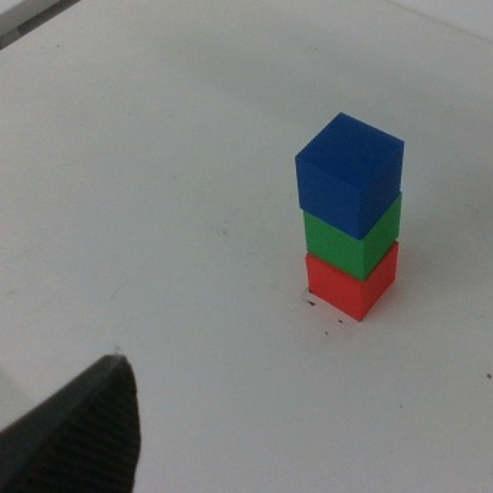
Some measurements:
(1) how far is the hand from the green cube near (354, 255) at the finger tips
No need to be exact.
Solution: 32 centimetres
(2) how far is the hand from the blue cube near (348, 163) at the finger tips
No need to be exact.
Solution: 28 centimetres
